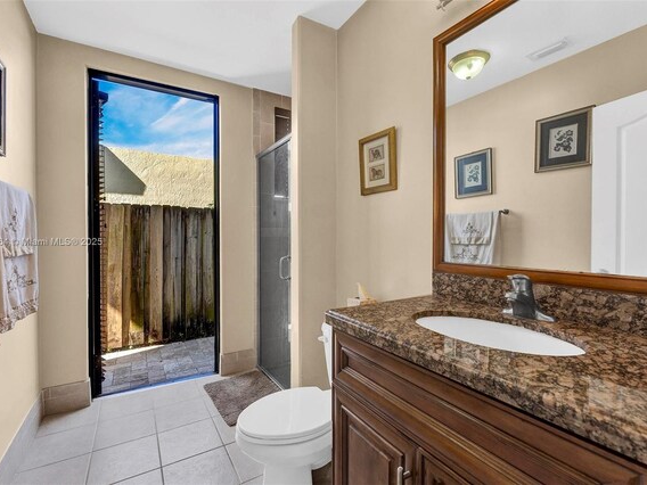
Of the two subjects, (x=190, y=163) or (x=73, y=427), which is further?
(x=190, y=163)

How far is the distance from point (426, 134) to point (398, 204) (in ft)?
1.17

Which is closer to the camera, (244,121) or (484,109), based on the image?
(484,109)

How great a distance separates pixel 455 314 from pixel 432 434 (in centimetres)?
49

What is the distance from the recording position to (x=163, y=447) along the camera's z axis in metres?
1.85

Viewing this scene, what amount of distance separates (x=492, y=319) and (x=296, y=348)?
130cm

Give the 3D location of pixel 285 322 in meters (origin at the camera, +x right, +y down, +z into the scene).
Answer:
(-0.30, 0.63, 2.54)

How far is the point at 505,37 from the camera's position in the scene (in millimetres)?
1164

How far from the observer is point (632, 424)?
44 centimetres

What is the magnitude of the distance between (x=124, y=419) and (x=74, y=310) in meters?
0.84

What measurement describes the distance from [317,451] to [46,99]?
2750mm

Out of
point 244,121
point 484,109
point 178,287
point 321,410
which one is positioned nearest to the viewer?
point 484,109

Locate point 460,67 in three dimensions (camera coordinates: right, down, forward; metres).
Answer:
(0.56, -0.72, 1.32)

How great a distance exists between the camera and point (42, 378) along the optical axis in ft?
7.19

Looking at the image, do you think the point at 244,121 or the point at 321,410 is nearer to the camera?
the point at 321,410

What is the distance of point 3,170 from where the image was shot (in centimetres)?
160

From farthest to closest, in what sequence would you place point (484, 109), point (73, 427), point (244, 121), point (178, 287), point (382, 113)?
point (178, 287)
point (244, 121)
point (73, 427)
point (382, 113)
point (484, 109)

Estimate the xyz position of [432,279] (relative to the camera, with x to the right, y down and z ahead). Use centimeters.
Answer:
(49, 17, 144)

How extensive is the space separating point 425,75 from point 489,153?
531 mm

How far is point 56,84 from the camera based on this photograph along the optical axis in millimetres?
2214

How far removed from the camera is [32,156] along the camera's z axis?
206 cm

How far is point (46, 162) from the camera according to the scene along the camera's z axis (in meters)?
2.19

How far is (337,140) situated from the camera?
210 cm
